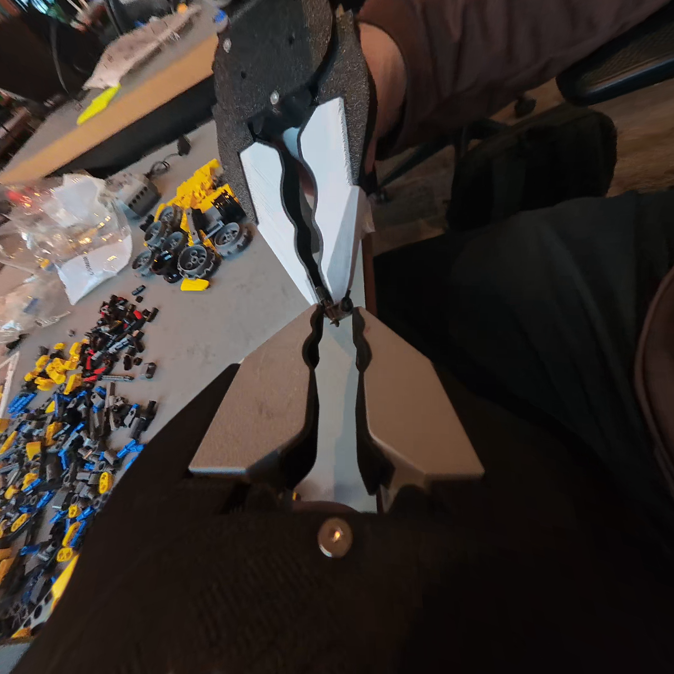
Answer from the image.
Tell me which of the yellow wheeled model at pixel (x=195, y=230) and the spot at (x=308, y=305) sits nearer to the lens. the spot at (x=308, y=305)
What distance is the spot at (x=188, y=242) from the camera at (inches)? 12.8in
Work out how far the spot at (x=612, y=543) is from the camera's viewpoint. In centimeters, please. 20.9cm
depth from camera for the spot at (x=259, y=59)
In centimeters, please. 14.5cm
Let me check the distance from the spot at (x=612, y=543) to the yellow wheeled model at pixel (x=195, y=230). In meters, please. 0.451m
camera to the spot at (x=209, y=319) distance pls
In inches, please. 10.4in
